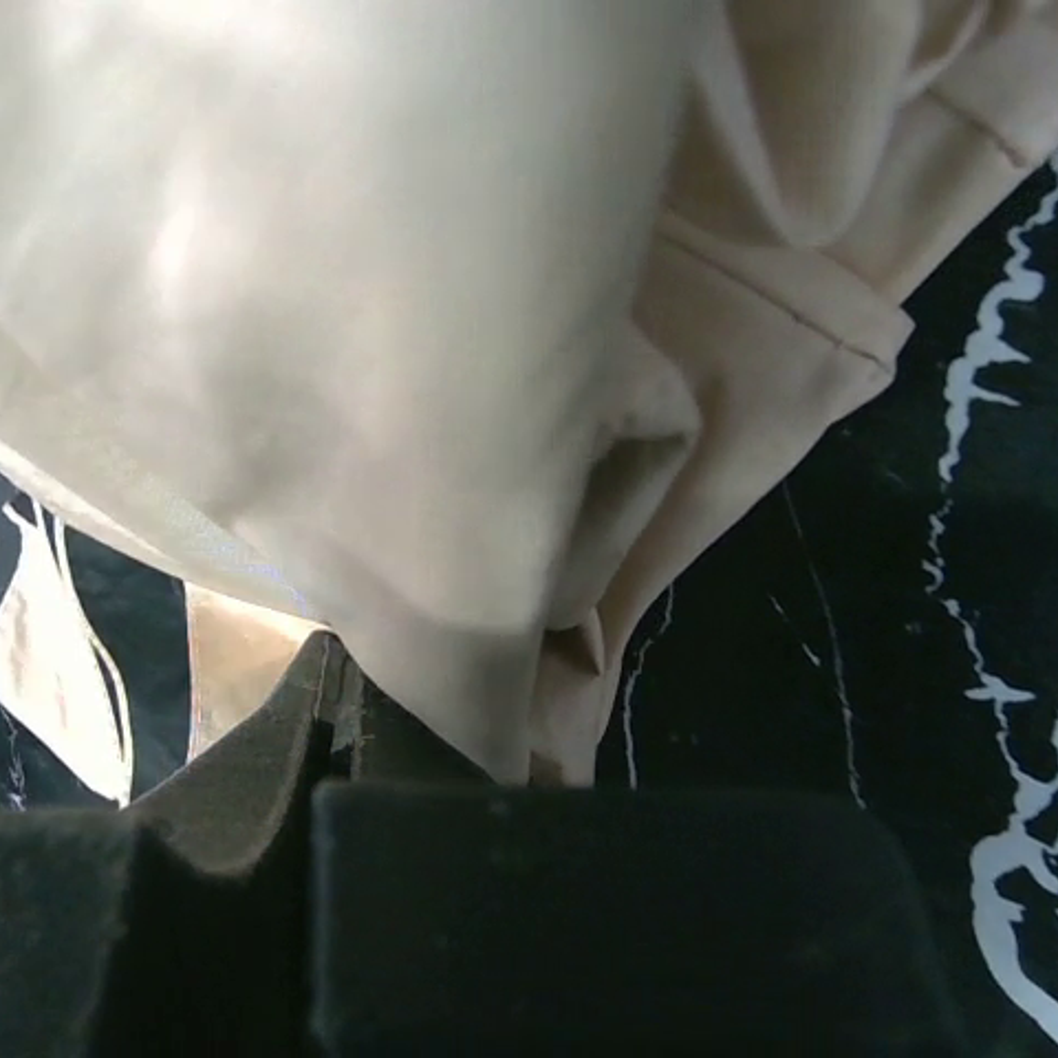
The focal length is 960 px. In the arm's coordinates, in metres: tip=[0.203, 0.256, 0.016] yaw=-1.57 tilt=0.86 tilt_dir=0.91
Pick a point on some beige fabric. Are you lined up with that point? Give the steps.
Beige fabric: at (397, 336)
Where the gripper would land if it went straight down: (372, 637)
Gap right in the image ≈ 0.024 m
Gap up in the image ≈ 0.054 m
Image right, in the arm's axes = (cos(yaw), sin(yaw)) = (cos(-1.57), sin(-1.57)) = (0.001, -1.000)
Image up, in the arm's axes = (-sin(yaw), cos(yaw)) = (1.000, 0.001)
Move = gap right × image right + gap up × image up = 0.024 × (0.001, -1.000) + 0.054 × (1.000, 0.001) = (0.054, -0.024) m
New position = tip + move = (0.203, 0.256) + (0.054, -0.024) = (0.257, 0.232) m
Length of the move = √(0.054² + (-0.024)²) = 0.059 m
Lined up (within 0.02 m)? 0.059 ≥ 0.02, so no
